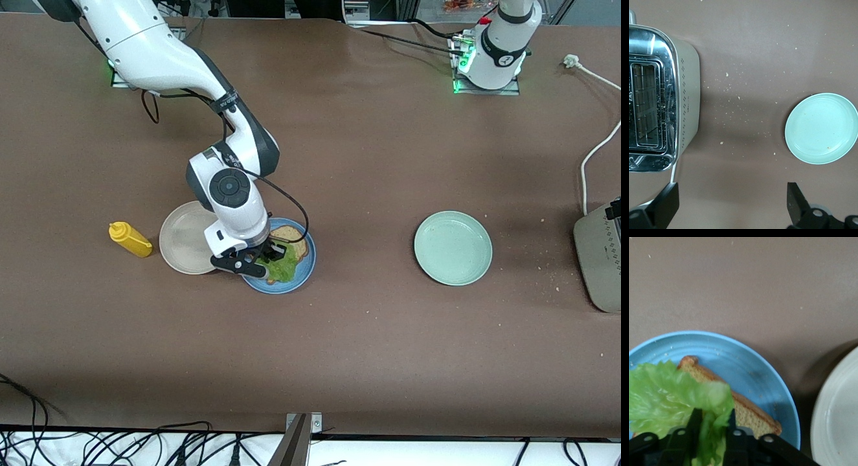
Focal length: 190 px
What is the separation between the fingertips and the lettuce leaf near (x=668, y=397)? Give it in inches. A rough figure will do. -> Distance from the claw tips to the lettuce leaf near (x=668, y=397) is estimated at 2 inches.
